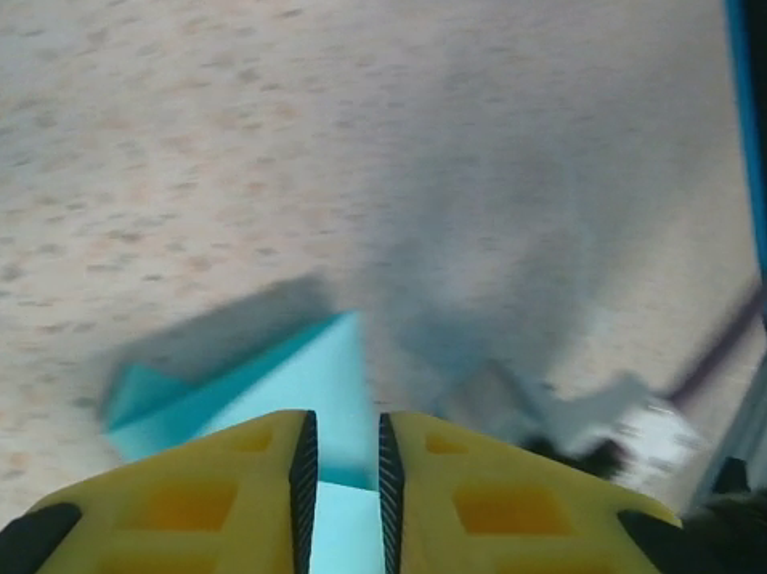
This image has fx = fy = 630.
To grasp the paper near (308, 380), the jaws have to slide left.
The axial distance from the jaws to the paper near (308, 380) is 7.8 centimeters.
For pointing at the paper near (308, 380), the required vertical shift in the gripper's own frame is down.
